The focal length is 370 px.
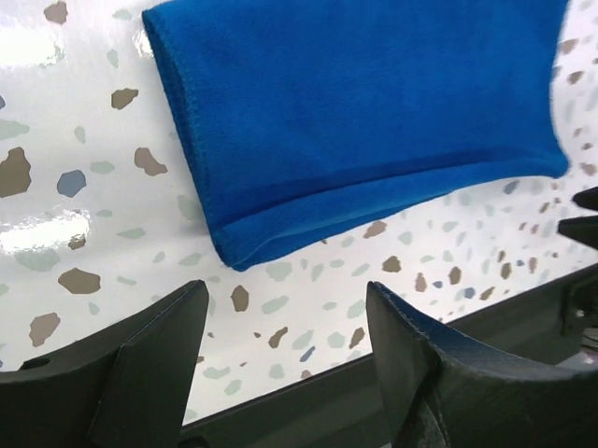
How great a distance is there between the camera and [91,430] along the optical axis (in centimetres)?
6.6

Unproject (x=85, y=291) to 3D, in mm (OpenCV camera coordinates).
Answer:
(-129, 38, 212)

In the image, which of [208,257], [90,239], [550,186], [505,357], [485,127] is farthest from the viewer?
[550,186]

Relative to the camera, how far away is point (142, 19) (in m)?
0.18

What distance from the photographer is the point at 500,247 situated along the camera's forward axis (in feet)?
1.16

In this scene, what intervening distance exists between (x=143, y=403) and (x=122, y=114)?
16.0 centimetres

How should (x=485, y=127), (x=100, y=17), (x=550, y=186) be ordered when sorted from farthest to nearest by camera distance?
1. (x=550, y=186)
2. (x=485, y=127)
3. (x=100, y=17)

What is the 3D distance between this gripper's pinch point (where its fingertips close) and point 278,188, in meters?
0.10

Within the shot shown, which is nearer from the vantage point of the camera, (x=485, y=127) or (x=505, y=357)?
(x=505, y=357)

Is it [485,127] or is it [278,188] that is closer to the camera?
[278,188]

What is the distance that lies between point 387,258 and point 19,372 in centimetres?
26.4

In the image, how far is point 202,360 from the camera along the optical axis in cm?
25.7

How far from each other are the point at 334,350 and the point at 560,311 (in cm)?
30.5

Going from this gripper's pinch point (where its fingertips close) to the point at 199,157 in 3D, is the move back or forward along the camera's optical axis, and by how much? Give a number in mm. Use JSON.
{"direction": "forward", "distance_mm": 52}

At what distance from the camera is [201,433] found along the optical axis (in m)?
0.27

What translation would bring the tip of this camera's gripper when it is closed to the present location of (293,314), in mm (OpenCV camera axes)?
(0, 42, 129)

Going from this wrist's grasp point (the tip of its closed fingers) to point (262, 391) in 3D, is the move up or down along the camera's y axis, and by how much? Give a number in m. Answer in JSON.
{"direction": "down", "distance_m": 0.105}

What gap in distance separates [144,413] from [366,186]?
0.649 feet

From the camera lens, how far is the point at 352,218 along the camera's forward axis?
0.872 feet

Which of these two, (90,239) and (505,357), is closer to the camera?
(505,357)

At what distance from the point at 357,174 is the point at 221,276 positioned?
115 mm

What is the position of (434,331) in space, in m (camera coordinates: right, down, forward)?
(0.032, 0.026, 0.091)

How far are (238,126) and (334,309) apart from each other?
162 millimetres

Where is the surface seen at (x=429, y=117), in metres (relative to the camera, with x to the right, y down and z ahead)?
(0.090, -0.080, 0.263)

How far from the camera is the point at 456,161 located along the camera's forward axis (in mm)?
283

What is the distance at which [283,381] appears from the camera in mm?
292

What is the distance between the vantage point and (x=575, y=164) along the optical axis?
36.6 centimetres
